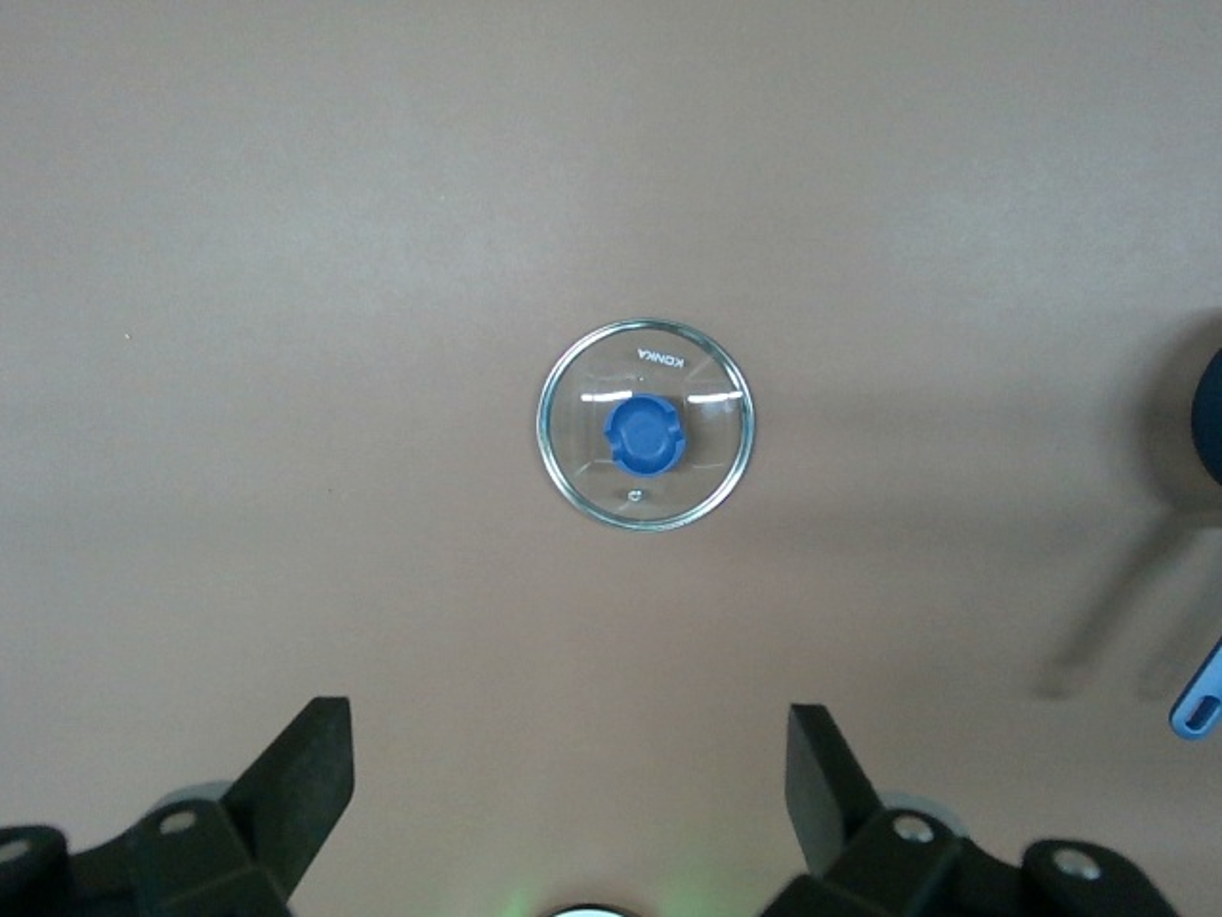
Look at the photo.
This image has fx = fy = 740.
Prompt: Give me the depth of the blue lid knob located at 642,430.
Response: The camera is 55 centimetres from the blue lid knob located at 642,430.

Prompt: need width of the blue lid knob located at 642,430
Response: I'd say 5 centimetres.

